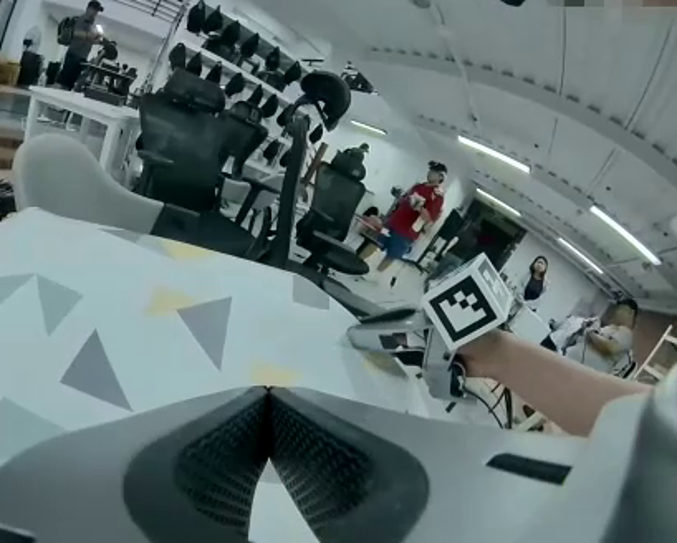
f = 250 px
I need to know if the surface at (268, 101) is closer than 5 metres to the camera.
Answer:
Yes
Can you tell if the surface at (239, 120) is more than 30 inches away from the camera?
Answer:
Yes
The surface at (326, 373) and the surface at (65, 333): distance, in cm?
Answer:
~28 centimetres
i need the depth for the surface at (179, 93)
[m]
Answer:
~0.88 metres
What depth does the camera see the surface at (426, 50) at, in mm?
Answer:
~2469 millimetres
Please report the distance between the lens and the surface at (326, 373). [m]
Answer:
~0.29 metres
